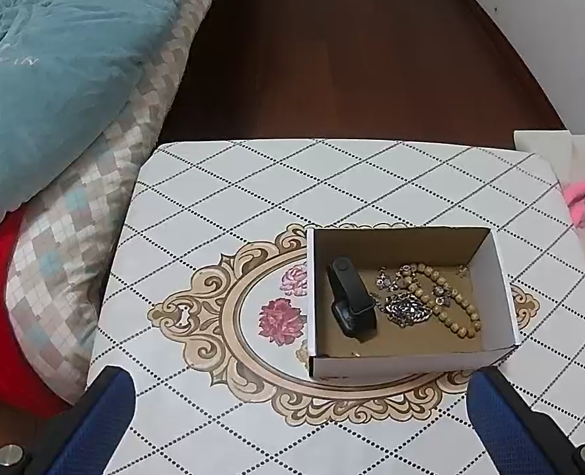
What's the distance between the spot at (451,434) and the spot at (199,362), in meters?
0.246

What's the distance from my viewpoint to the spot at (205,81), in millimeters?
1303

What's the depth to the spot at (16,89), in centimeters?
38.6

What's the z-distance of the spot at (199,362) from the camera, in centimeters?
36.6

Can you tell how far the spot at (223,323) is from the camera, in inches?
15.2

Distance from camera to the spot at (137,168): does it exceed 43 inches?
No.

